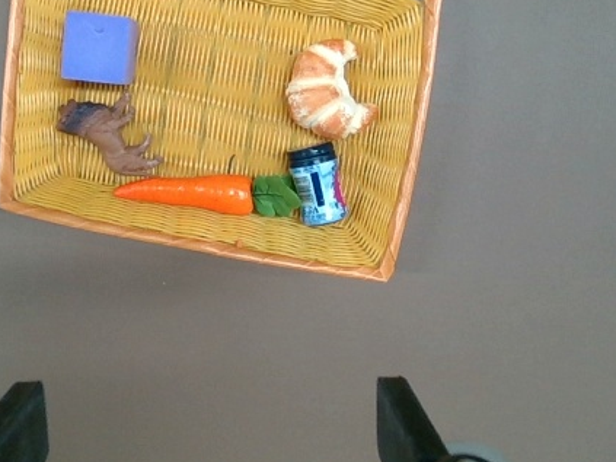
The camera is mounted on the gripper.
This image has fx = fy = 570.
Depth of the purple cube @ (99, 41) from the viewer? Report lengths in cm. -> 51.3 centimeters
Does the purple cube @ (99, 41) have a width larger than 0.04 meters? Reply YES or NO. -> YES
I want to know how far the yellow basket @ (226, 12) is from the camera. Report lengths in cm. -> 56.8 centimeters
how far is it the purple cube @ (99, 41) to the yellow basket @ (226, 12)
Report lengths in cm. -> 13.3 centimeters
